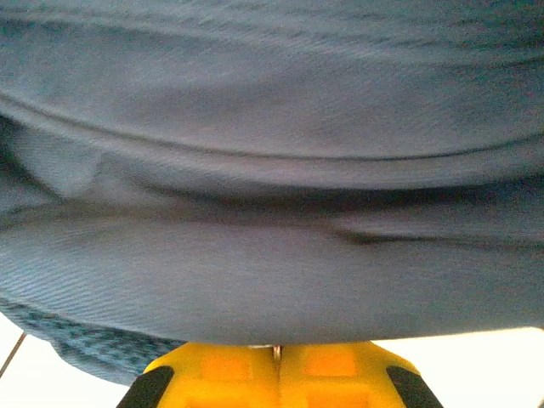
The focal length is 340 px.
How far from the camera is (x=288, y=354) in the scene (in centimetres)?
6.8

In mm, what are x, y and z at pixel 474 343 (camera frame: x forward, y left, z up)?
(116, -71, -48)

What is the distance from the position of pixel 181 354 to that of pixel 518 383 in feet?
0.372

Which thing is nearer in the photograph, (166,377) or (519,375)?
(166,377)

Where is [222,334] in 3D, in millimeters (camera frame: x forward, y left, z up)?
(71, 10, -27)

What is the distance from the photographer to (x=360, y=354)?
67 millimetres

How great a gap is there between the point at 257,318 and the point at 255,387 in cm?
1.5

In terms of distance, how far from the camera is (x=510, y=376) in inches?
4.41

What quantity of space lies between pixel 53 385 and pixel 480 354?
196 millimetres

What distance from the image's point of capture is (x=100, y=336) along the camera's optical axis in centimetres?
10.5

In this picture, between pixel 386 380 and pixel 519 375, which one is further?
pixel 519 375

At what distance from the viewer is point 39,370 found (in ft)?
0.570

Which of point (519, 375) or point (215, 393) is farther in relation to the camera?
point (519, 375)

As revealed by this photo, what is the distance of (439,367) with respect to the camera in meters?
0.118

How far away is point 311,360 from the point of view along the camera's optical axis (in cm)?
6.7

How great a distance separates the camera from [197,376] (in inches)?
2.40

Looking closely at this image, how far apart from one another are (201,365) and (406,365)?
39 mm

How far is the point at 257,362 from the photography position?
0.216ft

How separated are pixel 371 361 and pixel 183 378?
0.035 metres

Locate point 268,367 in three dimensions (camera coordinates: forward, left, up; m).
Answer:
(0.064, 0.001, -0.031)
